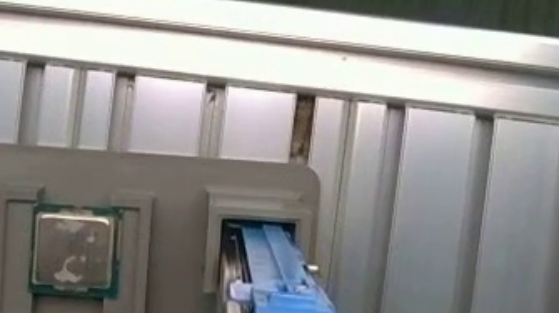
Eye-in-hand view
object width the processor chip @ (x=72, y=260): 3.4 centimetres
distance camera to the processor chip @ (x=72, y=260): 27.0 centimetres
